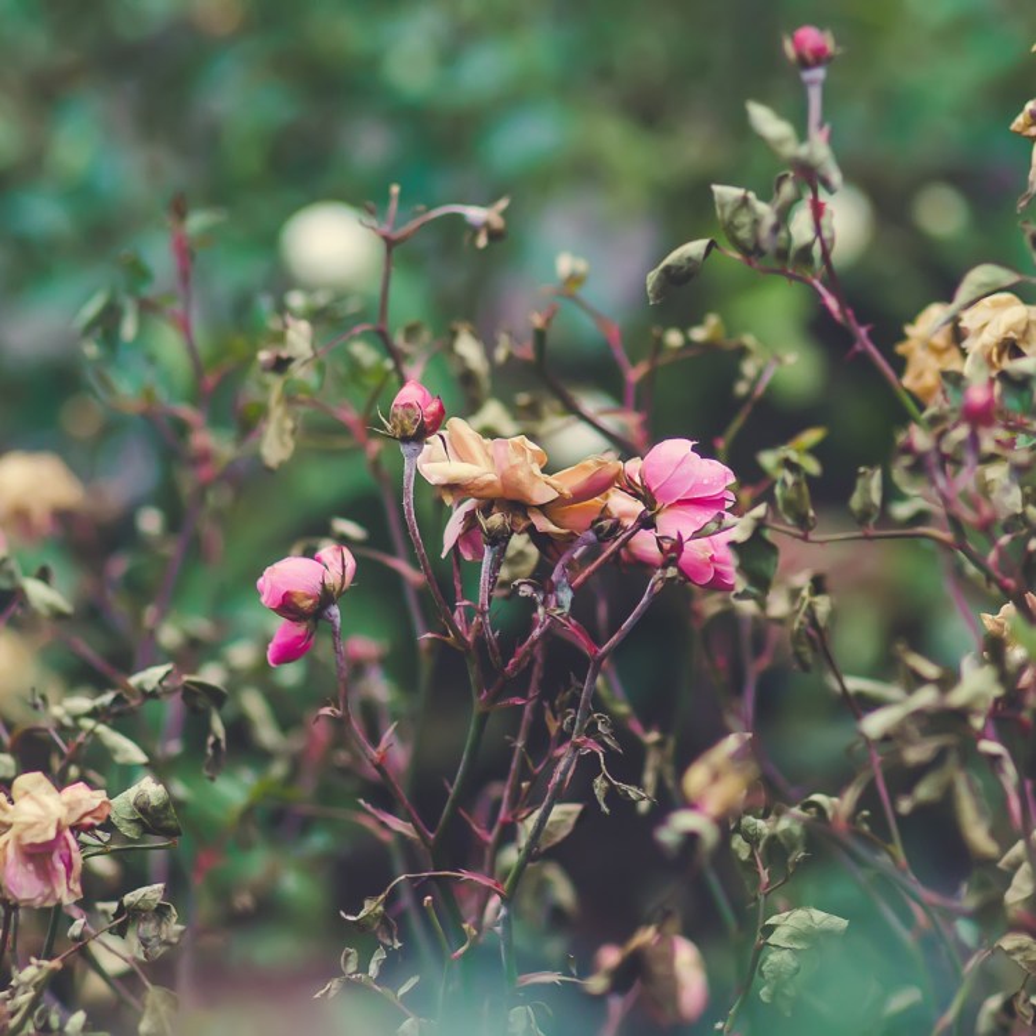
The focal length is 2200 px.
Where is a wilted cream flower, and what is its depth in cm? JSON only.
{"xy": [486, 467], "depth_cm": 74.8}
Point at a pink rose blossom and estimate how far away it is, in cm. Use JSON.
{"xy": [678, 511], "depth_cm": 75.4}
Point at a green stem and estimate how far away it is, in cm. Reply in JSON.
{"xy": [419, 542], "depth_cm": 75.6}
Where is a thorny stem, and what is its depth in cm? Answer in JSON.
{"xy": [576, 739], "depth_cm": 74.5}
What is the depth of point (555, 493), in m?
0.744
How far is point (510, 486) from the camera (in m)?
0.744
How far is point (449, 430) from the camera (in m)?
0.754
